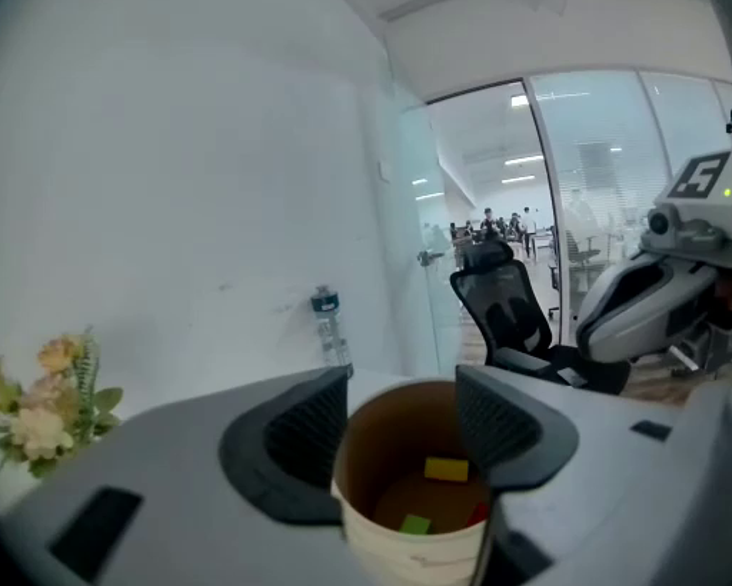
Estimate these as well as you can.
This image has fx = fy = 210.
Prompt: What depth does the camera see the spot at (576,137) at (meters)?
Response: about 0.904 m

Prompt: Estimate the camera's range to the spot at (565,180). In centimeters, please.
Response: about 106.3 cm

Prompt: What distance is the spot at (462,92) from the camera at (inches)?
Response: about 48.6 in

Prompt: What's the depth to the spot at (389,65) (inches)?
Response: about 38.7 in

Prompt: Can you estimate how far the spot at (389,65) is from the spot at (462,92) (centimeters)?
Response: about 73.2 cm

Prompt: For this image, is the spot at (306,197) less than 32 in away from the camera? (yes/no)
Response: yes

